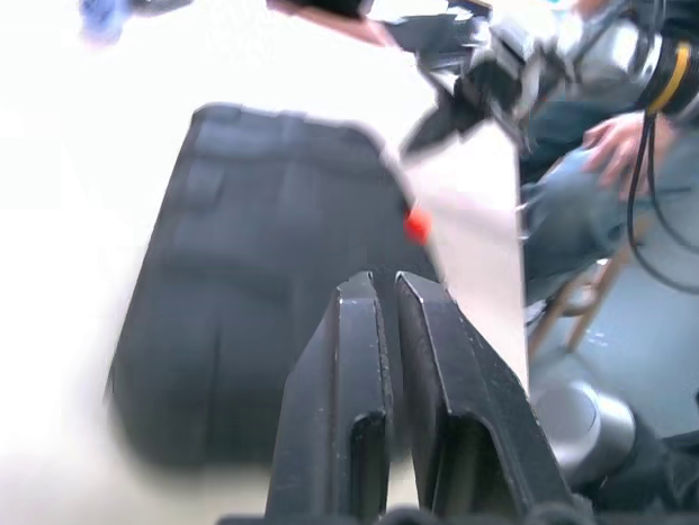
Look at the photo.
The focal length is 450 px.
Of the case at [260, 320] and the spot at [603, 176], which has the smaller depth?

case at [260, 320]

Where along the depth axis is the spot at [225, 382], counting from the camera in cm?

17.9

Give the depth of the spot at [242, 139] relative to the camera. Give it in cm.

29.4

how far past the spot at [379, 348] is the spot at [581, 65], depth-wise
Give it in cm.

27.2

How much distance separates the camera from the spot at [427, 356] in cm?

6.7

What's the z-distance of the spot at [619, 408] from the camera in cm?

38.4

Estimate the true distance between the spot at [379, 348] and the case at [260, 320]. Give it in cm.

13.8

